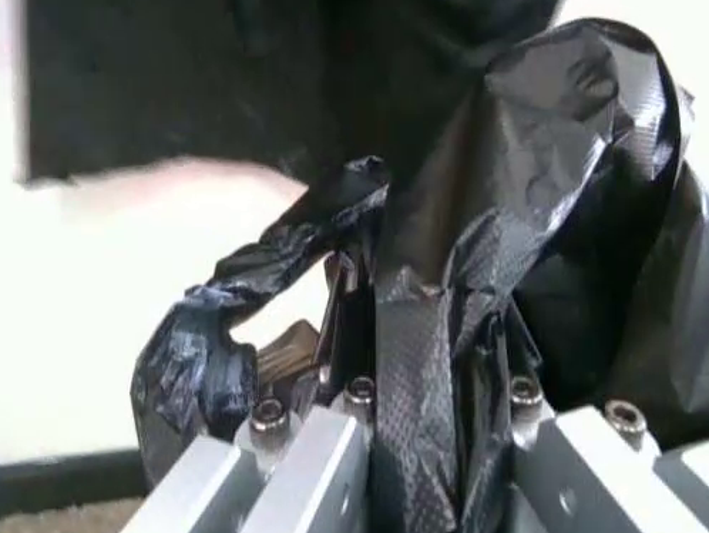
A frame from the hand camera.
How far off is the point at [508, 96] from whoever took this picture? Answer: 4.9 in
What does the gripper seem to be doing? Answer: It seems to be gripping or handling a crumpled sheet of shiny black plastic.
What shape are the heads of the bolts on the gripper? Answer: Round, with recessed centers
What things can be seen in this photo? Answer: Gripper fingers, bolts, crumpled black plastic, a pale surface
